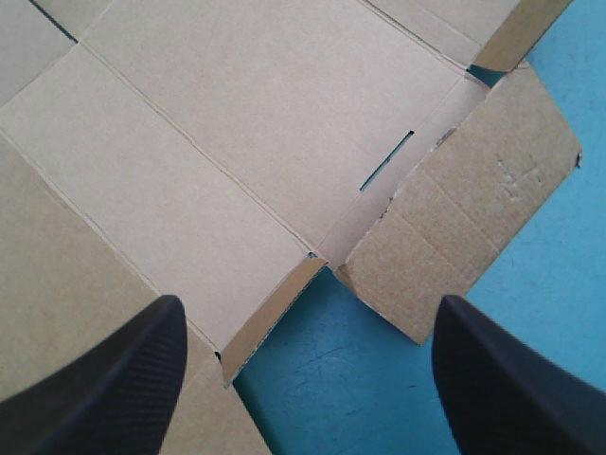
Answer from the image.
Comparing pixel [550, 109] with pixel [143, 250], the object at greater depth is pixel [143, 250].
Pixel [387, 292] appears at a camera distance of 301 millimeters.
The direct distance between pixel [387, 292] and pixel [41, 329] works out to 277 millimeters.
